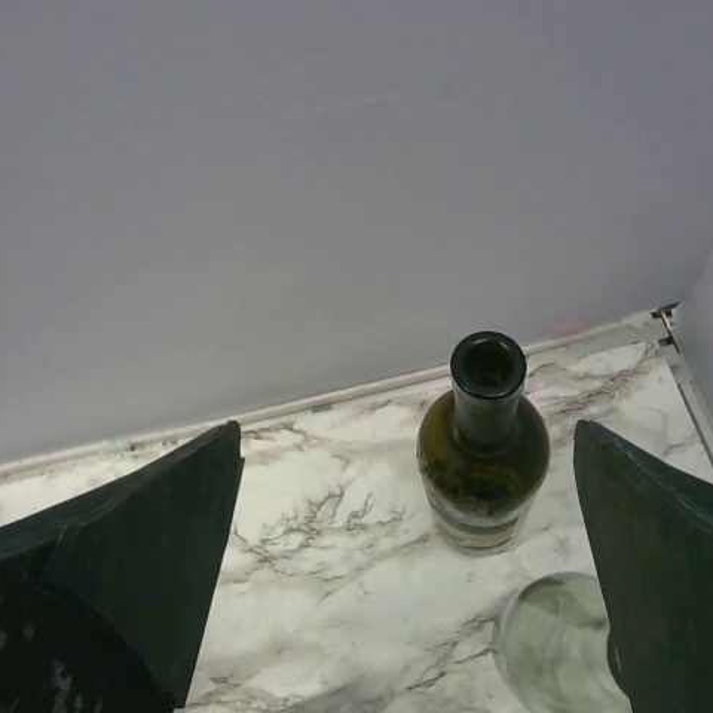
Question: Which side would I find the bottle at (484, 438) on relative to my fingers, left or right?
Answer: right

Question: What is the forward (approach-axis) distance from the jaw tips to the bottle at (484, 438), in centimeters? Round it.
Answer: 6 cm

